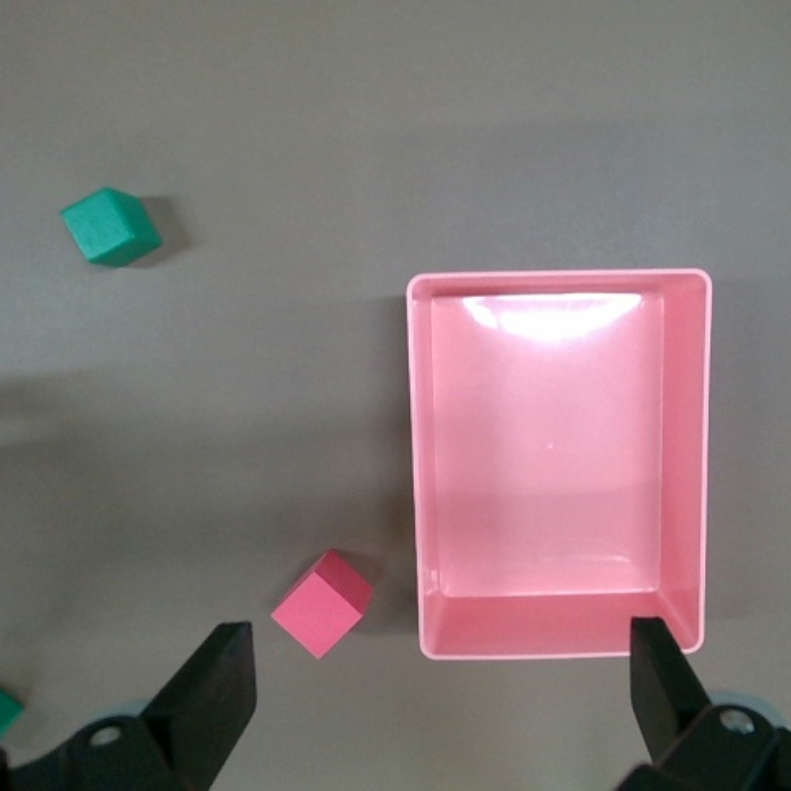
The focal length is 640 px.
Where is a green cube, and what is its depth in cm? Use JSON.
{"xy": [109, 223], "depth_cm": 54.2}
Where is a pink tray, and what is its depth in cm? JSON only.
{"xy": [559, 383], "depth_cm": 60.6}
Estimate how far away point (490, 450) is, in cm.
61.5
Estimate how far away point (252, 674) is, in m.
0.150
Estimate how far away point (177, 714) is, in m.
0.114
